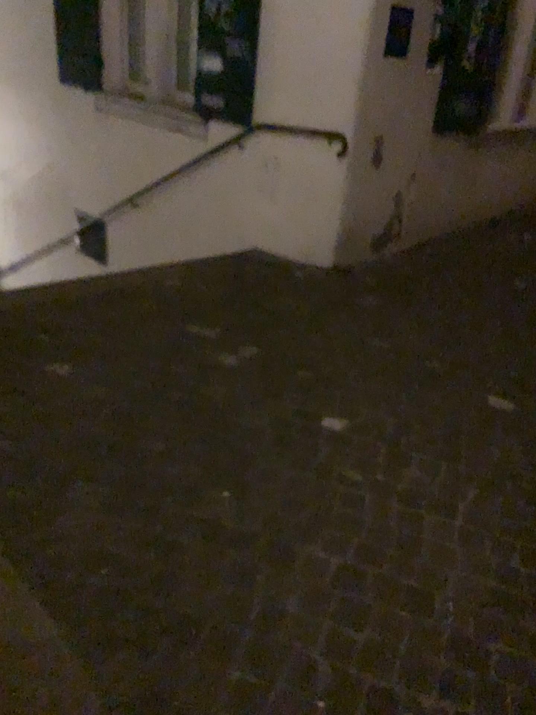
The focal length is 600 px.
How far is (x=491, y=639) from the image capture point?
1.53m

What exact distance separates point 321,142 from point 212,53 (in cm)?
113

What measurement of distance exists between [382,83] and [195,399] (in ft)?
8.46

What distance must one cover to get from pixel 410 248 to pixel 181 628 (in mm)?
3818

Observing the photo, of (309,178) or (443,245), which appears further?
(443,245)

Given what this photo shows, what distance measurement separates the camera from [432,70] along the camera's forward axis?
164 inches

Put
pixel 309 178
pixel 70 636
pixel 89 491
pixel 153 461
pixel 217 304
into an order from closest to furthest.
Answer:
1. pixel 70 636
2. pixel 89 491
3. pixel 153 461
4. pixel 217 304
5. pixel 309 178

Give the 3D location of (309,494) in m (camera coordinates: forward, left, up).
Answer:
(1.97, -0.14, -0.47)

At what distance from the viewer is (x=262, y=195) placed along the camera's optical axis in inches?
172

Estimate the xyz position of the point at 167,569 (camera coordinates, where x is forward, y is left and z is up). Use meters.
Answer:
(1.64, 0.27, -0.60)

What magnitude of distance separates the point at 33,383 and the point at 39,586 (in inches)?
43.6

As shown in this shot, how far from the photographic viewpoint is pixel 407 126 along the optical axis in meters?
4.24

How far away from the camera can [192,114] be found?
15.2 feet

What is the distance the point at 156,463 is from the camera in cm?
206

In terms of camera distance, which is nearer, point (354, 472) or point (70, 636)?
point (70, 636)

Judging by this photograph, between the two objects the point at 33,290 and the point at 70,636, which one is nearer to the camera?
the point at 70,636

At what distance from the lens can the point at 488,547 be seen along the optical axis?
183cm

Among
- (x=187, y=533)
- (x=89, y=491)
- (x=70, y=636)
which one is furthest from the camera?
(x=89, y=491)

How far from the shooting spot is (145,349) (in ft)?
9.27

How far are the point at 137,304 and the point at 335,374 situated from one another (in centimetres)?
126

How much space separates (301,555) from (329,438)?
0.62 metres

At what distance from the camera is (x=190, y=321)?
125 inches

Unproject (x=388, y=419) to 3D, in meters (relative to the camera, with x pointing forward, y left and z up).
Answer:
(2.43, -0.49, -0.28)
